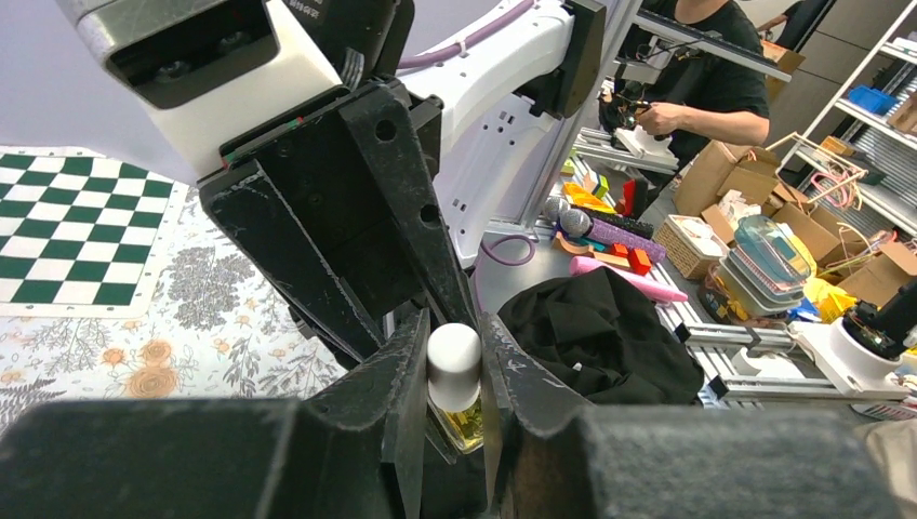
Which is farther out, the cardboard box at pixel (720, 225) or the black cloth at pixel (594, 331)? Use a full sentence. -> Of the cardboard box at pixel (720, 225) and the black cloth at pixel (594, 331), the more distant from the viewpoint is the cardboard box.
